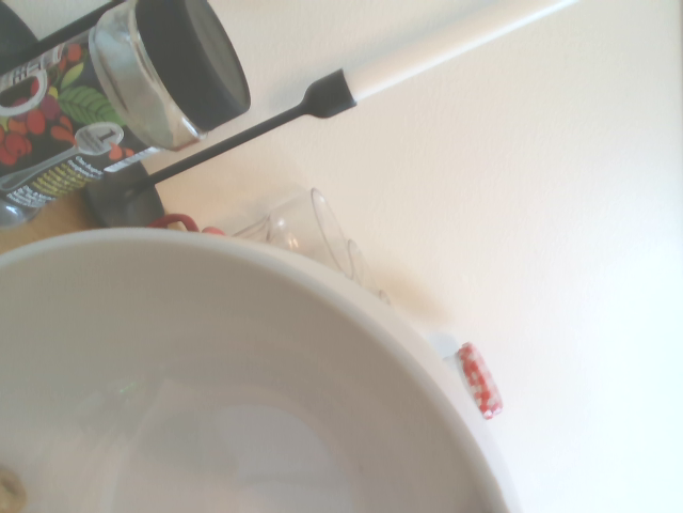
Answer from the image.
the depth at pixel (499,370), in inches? 30.6
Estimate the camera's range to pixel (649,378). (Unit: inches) 32.4
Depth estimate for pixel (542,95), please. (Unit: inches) 22.9
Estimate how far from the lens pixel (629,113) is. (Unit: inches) 23.9
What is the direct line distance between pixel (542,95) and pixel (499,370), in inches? 13.5
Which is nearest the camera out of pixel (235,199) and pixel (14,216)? pixel (14,216)
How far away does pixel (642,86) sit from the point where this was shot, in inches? 23.3
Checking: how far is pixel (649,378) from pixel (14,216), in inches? 29.9
